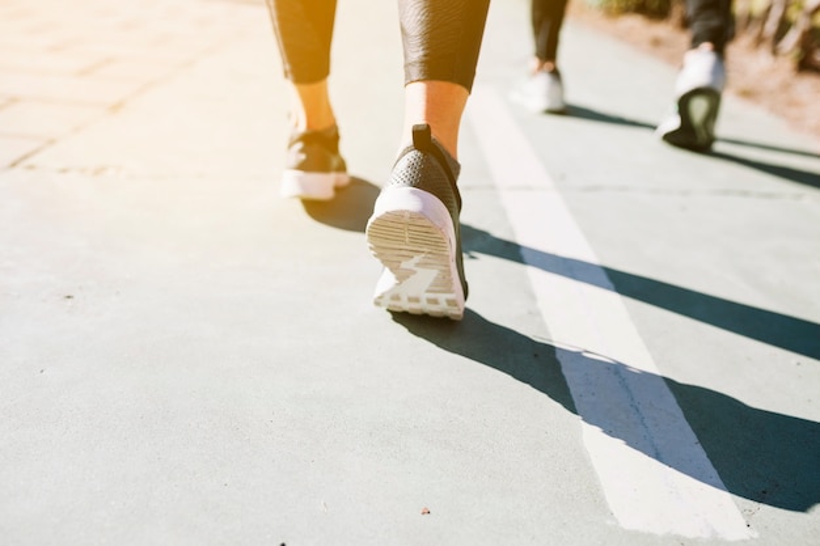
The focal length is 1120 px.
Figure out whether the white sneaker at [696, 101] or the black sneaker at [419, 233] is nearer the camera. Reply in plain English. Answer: The black sneaker, I think.
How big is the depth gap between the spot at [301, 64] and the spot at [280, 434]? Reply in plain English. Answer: Around 0.36 m deeper.
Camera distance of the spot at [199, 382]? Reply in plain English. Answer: 1.24 m from the camera.
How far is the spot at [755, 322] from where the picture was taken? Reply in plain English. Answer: I'd estimate 1.44 m.
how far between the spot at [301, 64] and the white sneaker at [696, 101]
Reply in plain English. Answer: approx 0.78 m
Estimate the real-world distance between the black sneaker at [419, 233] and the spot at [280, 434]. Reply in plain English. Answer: Roughly 0.27 m.
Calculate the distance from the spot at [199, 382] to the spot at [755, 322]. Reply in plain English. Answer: They're about 0.71 m apart.
